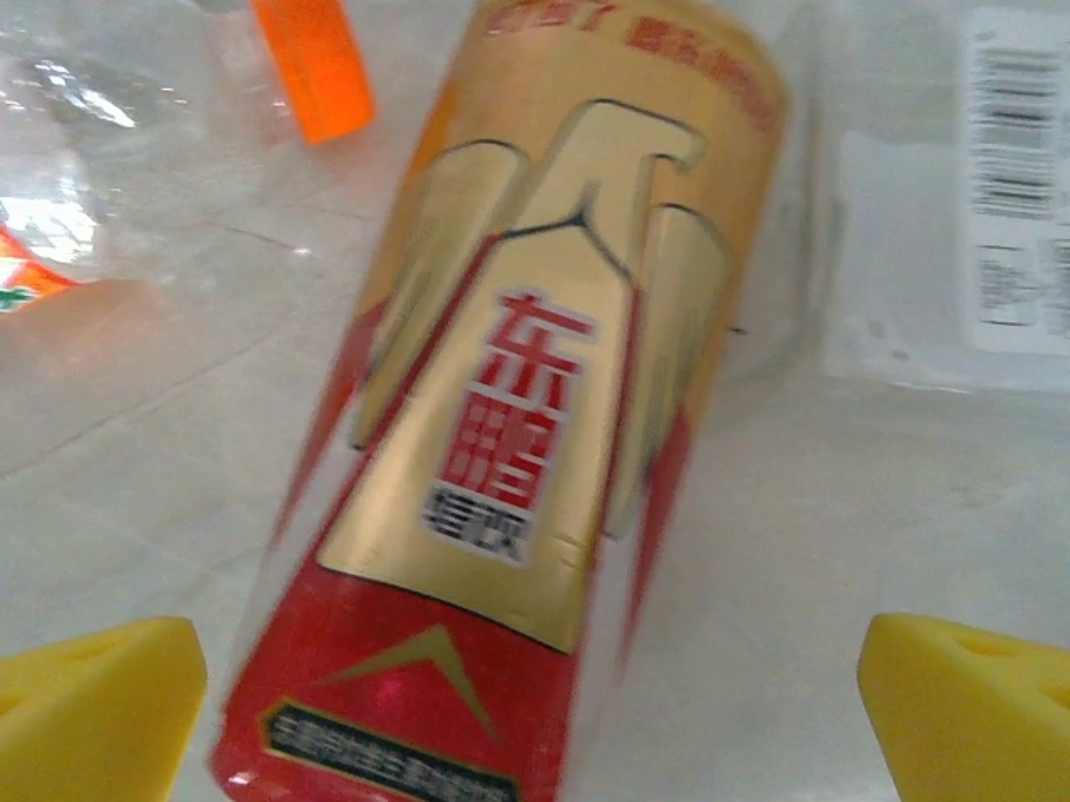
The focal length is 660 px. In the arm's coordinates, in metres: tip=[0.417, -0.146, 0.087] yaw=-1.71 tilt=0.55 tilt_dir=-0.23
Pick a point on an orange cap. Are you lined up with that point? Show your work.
Orange cap: at (306, 32)
Going straight down, the gripper lands at: (514, 575)
Gap right in the image ~ -0.042 m
Gap up in the image ~ 0.110 m
Image right, in the arm's axes = (cos(yaw), sin(yaw)) = (cos(-1.71), sin(-1.71)) = (-0.139, -0.990)
Image up, in the arm's axes = (-sin(yaw), cos(yaw)) = (0.990, -0.139)
Move = gap right * image right + gap up * image up = -0.042 * (-0.139, -0.990) + 0.110 * (0.990, -0.139) = (0.115, 0.026) m
Goal = tip + move = (0.417, -0.146) + (0.115, 0.026) = (0.532, -0.120) m
Length of the move = sqrt(0.115**2 + 0.026**2) = 0.118 m
Lined up (within 0.02 m)? 0.118 >= 0.02, so no
